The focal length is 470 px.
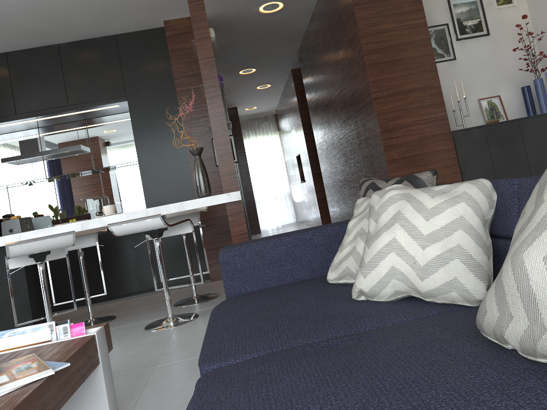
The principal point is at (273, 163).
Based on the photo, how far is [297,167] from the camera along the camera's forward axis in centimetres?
878

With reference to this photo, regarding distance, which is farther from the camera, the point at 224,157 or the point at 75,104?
the point at 75,104

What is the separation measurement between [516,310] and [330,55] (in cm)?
410

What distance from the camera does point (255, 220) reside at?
9.24m

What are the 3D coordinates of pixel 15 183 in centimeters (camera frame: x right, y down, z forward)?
(-271, 21, 495)

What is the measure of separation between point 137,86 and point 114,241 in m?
1.52

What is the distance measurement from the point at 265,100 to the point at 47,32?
5308 mm

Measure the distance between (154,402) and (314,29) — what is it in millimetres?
4246

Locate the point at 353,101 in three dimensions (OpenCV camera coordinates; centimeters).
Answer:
(71, -55, 419)

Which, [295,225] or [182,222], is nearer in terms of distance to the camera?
[182,222]

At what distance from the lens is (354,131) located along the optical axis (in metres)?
4.32

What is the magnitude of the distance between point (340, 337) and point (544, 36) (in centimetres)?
397

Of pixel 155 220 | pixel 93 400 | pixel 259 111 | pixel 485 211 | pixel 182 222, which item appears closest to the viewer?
pixel 485 211

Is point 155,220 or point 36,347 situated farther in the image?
point 155,220

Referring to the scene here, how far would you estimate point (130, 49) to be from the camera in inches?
184

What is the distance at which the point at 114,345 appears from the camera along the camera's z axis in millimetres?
2793

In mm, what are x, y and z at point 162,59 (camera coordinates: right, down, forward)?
(-1107, -1028, 4689)

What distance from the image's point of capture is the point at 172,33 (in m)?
4.58

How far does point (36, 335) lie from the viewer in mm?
1632

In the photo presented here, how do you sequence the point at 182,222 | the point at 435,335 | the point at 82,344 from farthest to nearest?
the point at 182,222, the point at 82,344, the point at 435,335

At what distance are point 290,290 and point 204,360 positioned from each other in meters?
0.56

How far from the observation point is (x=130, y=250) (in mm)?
4521

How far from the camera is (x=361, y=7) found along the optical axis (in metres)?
3.69
